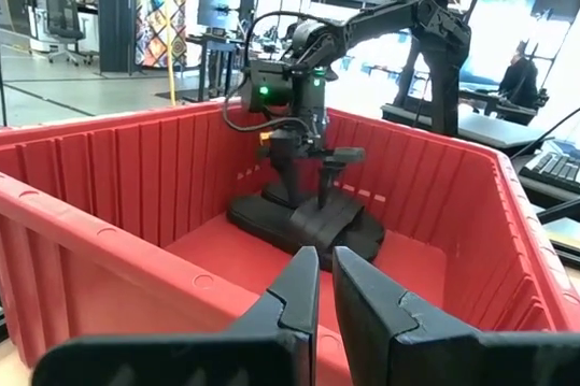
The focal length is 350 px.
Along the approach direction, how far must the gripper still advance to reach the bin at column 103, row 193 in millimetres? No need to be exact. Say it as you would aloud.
two hundred forty-one millimetres

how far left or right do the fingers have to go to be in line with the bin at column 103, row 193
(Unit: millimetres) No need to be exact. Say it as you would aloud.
left two hundred six millimetres

